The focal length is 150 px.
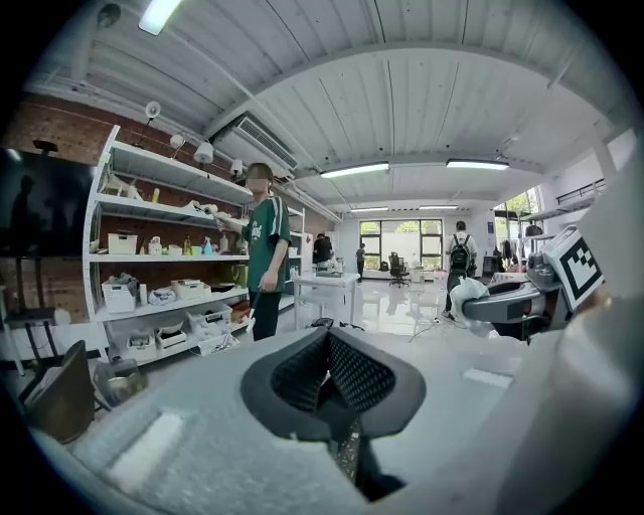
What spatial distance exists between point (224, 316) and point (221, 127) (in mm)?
2305

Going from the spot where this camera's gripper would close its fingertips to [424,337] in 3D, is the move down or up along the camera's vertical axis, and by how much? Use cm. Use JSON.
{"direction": "down", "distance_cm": 104.7}

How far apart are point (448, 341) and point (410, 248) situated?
446.9 cm

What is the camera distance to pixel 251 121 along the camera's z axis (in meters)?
1.395

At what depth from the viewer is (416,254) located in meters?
5.275

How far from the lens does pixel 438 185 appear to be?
315.6 cm

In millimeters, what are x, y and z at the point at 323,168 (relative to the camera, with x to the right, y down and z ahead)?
(11, -1751, 2891)

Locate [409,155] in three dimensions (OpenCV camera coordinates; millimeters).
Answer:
(1518, -1734, 2201)

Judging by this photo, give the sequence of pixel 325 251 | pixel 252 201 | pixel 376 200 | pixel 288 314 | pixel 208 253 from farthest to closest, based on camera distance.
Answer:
pixel 376 200 > pixel 325 251 > pixel 288 314 > pixel 252 201 > pixel 208 253

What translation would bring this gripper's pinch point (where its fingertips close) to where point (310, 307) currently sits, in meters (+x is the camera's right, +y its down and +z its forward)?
(-0.258, 1.024, 2.814)

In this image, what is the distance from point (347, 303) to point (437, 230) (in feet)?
15.461

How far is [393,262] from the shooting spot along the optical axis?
16.351ft

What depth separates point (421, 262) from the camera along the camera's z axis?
528.3cm

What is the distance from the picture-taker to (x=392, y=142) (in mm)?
1988

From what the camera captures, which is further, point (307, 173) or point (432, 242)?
point (432, 242)

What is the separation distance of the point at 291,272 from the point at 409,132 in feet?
9.945

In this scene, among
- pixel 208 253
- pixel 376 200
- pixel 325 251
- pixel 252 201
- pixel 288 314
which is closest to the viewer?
pixel 208 253

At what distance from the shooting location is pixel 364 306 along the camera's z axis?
300.2 centimetres

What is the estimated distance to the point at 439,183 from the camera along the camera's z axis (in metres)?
3.042

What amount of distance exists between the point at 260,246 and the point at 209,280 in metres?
1.471

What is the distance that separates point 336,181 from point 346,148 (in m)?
1.296

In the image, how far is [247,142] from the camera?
1666 mm

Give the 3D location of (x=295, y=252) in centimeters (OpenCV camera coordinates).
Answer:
(-52.7, -0.8, 286.2)

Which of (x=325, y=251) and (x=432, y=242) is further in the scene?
(x=432, y=242)

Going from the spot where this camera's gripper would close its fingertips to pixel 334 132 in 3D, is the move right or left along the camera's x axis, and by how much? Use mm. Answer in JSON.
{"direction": "right", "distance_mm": 164}

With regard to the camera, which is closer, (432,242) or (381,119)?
(381,119)

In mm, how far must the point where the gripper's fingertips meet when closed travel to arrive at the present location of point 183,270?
2208
